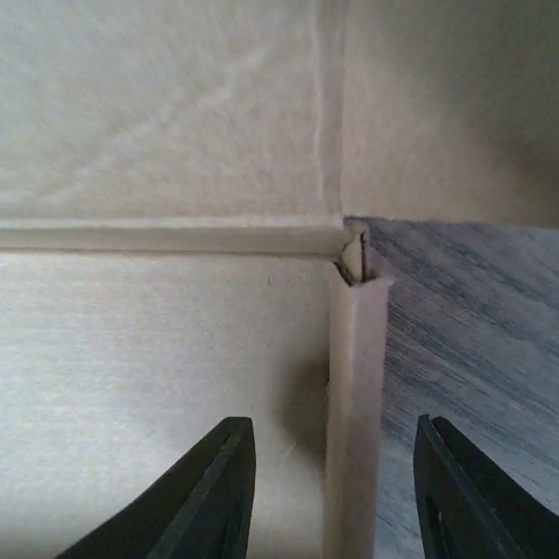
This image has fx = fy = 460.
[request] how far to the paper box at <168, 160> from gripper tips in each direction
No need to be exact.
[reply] That's 2 inches left, 2 inches up and 1 inch forward.
